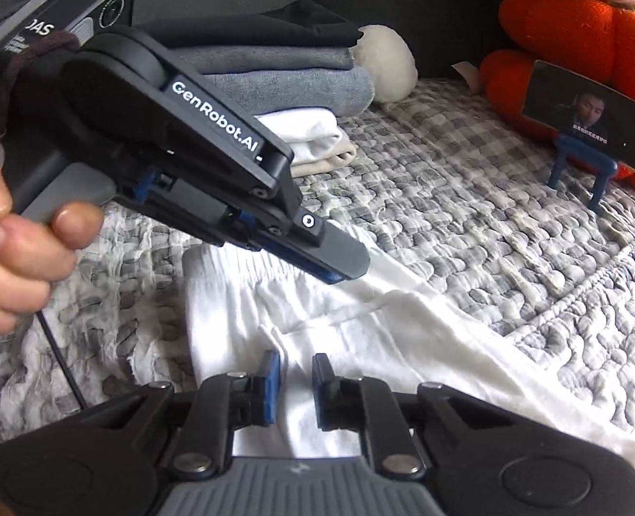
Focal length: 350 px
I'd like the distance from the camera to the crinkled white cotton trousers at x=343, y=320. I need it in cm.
18.9 cm or so.
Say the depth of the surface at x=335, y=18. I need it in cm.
Approximately 26.2 cm.
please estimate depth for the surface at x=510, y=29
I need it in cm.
The camera is 39.0 cm from the surface at x=510, y=29.
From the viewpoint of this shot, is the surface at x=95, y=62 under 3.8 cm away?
No.
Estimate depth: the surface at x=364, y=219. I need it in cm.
About 27.8 cm.
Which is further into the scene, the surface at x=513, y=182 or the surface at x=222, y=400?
The surface at x=513, y=182 is the more distant one.
